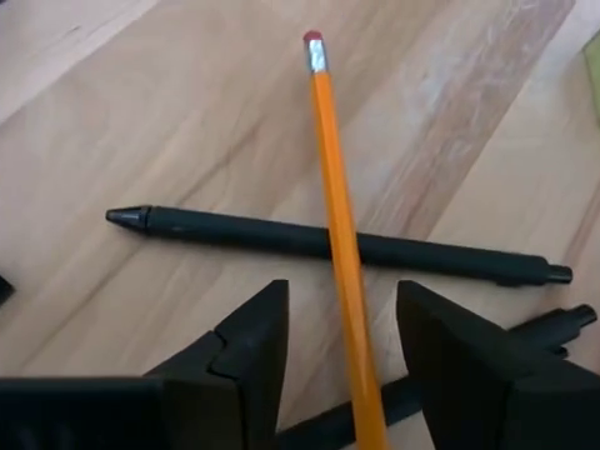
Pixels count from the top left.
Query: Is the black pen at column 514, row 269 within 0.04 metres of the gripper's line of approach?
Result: nope
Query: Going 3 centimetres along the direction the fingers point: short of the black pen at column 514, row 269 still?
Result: nope
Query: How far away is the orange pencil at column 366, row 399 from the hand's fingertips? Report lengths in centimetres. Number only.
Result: 2.6
